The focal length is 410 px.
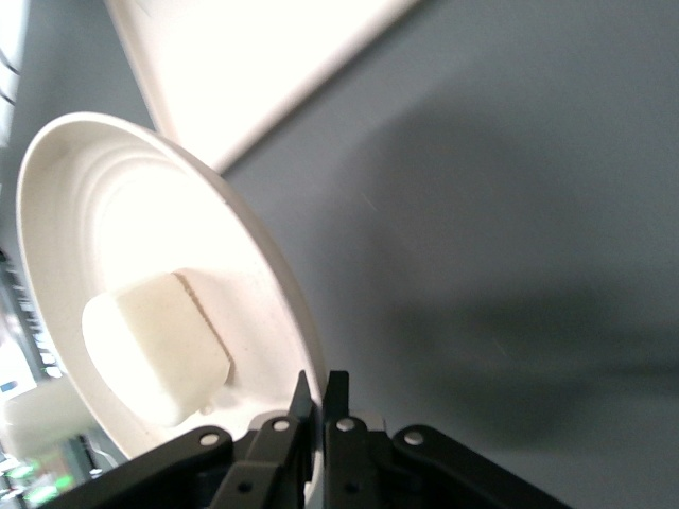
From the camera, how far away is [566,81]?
0.168 meters

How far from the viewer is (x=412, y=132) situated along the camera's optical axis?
0.220 metres

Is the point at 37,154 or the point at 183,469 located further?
the point at 37,154

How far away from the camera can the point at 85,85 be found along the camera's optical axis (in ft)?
1.574

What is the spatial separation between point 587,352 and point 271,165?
0.229m

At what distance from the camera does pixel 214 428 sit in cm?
11.7

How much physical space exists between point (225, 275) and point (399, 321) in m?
0.132

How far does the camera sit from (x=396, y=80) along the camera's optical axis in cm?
21.7

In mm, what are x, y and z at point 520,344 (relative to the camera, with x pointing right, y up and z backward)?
(92, -46, -212)

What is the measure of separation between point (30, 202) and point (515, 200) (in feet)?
0.739

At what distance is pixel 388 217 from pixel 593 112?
0.115 m

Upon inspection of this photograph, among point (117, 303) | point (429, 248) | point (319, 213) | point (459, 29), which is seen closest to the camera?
point (117, 303)

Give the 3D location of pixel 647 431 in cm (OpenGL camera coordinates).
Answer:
(13.8, -7.9, -18.4)

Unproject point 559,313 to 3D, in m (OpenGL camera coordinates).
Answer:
(0.104, -0.027, -0.195)

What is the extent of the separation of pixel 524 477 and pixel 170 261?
225 millimetres

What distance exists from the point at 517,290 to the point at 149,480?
6.94 inches

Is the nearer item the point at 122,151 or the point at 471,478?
the point at 471,478

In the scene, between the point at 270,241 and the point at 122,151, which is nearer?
the point at 270,241

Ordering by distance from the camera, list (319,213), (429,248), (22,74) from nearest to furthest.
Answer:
(429,248), (319,213), (22,74)

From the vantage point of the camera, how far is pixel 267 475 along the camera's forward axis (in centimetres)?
9.2

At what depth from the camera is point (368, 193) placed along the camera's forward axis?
249 millimetres

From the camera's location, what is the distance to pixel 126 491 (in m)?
0.093

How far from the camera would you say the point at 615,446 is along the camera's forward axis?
0.638ft
